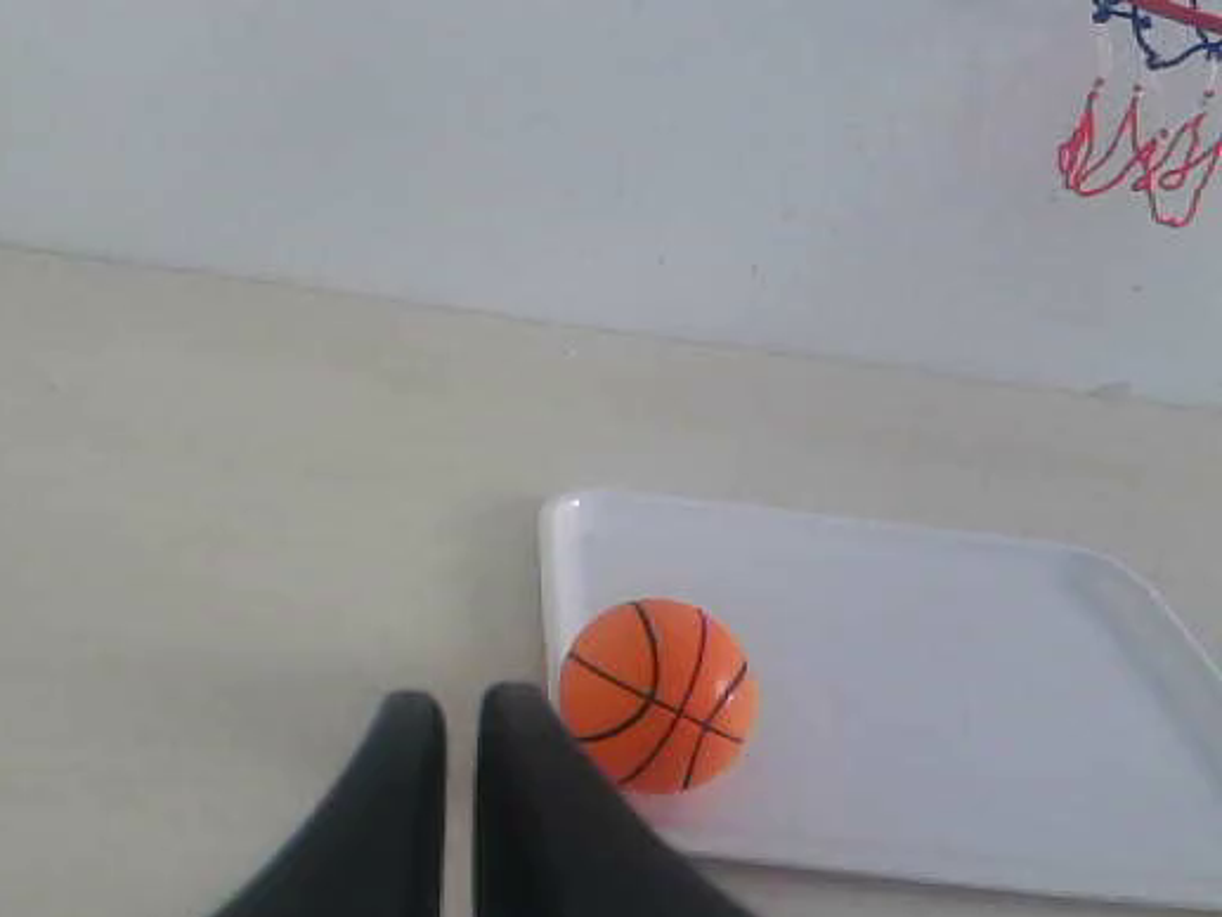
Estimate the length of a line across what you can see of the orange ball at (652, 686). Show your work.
True size: about 5.9 cm
Opposite edges: (589, 623), (729, 763)
Size in pixels = sqrt((729 - 589)^2 + (763 - 623)^2) = 198 px
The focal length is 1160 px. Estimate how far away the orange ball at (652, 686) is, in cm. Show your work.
Distance from the camera = focal length * true size / size in pixels = 1160 * 5.9 / 198 = 34.6 cm
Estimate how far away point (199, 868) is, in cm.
33.2
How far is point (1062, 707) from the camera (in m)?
0.44
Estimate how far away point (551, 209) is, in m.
0.65
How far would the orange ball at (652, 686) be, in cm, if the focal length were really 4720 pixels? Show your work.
Distance from the camera = focal length * true size / size in pixels = 4720 * 5.9 / 198 = 140.6 cm
